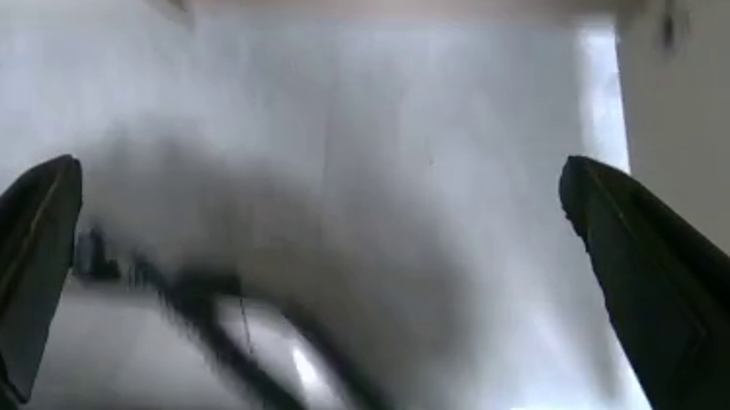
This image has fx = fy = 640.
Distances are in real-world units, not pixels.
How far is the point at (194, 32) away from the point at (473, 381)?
50.0 cm.
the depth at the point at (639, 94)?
52.4 cm.
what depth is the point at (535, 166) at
69.6 cm.
